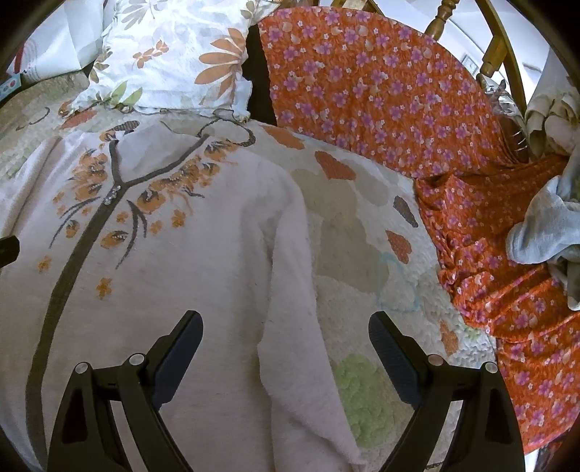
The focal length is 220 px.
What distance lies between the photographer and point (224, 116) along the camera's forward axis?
354 mm

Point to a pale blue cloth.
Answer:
[544, 225]

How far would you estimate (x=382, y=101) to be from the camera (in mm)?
387

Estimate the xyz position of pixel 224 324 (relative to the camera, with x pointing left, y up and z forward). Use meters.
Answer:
(0.048, -0.057, 0.161)

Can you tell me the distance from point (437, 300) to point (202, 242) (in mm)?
346

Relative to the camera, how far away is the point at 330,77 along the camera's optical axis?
0.37m

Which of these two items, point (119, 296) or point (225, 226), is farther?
point (225, 226)

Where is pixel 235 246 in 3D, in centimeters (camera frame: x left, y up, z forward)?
(4.7, 0.3, 20.3)

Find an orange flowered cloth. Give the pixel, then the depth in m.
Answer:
(399, 94), 0.366 m

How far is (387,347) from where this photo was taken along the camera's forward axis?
3.33 inches

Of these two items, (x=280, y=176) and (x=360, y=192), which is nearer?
(x=280, y=176)

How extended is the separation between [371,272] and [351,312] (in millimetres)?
71

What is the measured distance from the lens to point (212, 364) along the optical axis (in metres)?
0.14

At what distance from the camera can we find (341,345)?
0.643 ft

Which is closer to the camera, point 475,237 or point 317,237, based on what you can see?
point 317,237

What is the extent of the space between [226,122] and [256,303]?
13.79 inches

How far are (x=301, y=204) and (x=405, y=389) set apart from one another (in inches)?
8.04

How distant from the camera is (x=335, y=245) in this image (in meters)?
0.28

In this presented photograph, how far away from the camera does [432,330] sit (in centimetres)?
25.0
